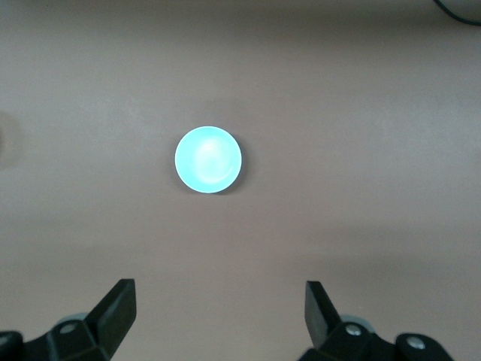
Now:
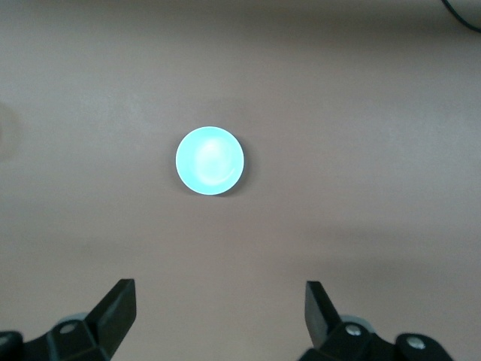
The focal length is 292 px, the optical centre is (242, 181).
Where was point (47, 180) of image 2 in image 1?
[50, 185]
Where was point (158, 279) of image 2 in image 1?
[161, 278]
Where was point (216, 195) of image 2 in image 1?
[216, 194]
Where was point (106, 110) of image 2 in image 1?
[105, 114]
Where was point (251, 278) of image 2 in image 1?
[253, 274]
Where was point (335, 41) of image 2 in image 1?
[326, 38]
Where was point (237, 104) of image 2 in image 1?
[232, 103]
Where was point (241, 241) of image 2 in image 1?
[242, 237]
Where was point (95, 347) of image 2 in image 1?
on the gripper
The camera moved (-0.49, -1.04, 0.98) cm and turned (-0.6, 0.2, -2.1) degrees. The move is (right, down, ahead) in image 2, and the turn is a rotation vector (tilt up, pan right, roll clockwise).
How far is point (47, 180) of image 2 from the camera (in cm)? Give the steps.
Match in image 1: (50, 185)
Lens distortion: small
Without the rotation = (50, 185) rotated by (0.6, -0.2, 2.1) degrees = (49, 175)
Shift in y = 175 - 180 = -5 px, too small to triangulate
Estimated depth ≈ 56.2 cm
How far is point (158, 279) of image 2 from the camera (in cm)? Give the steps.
Match in image 1: (161, 278)
Lens distortion: small
Without the rotation = (161, 278) rotated by (0.6, -0.2, 2.1) degrees = (157, 272)
Shift in y = 272 - 279 = -7 px, too small to triangulate
Estimated depth ≈ 57.1 cm
